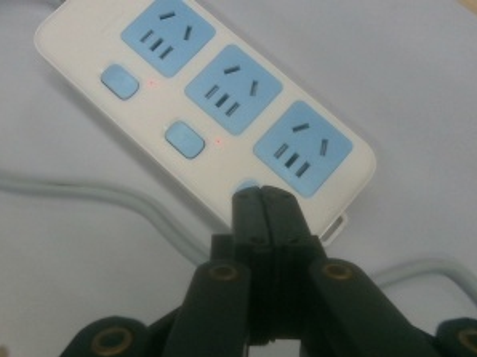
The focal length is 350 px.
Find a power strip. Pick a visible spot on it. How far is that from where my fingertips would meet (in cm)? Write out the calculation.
Where the fingertips would meet: at (257, 212), depth ≈ 11.2 cm
Power strip: at (210, 108), depth ≈ 16.1 cm
Ahead = object depth - fingertip depth = 16.1 - 11.2 = 4.9 cm
Right of the fingertips ≈ -1.8 cm
Down from the fingertips ≈ -4.5 cm
Total distance = √(ahead² + right² + down²) = √(4.9² + (-1.8)² + (-4.5)²) = 6.9 cm
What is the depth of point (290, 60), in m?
0.197
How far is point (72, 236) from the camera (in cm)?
18.0
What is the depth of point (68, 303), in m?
0.175
